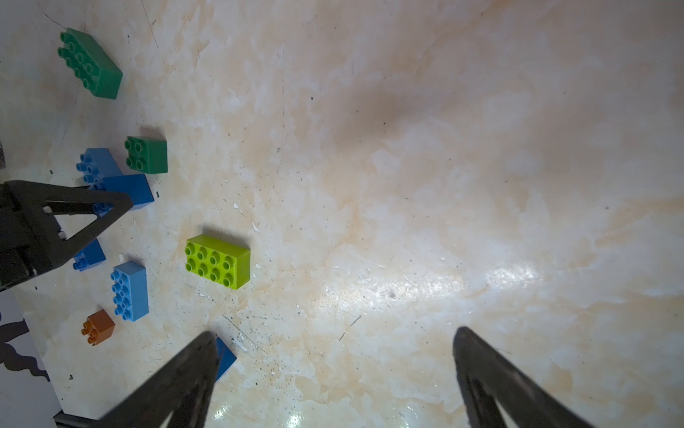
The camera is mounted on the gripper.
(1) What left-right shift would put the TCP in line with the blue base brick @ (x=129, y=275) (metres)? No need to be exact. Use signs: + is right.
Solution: -0.25
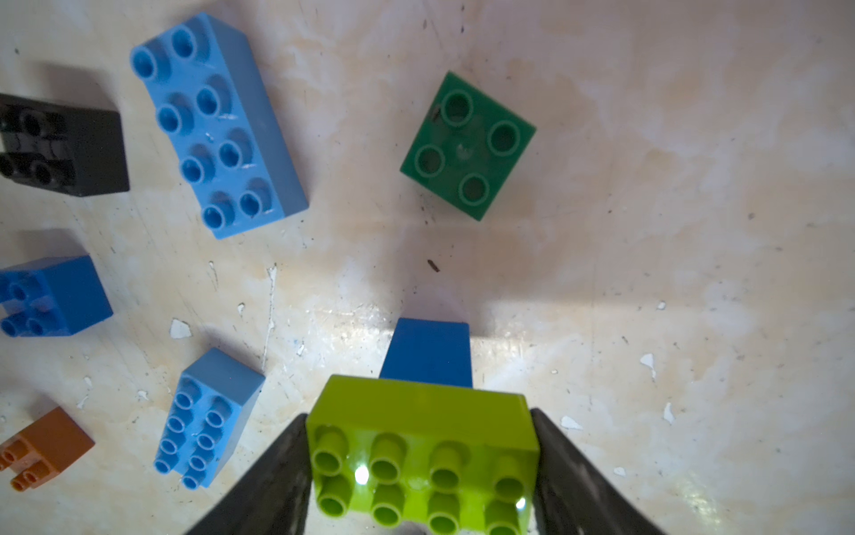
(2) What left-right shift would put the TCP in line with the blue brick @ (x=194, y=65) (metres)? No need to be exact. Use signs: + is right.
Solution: -0.07
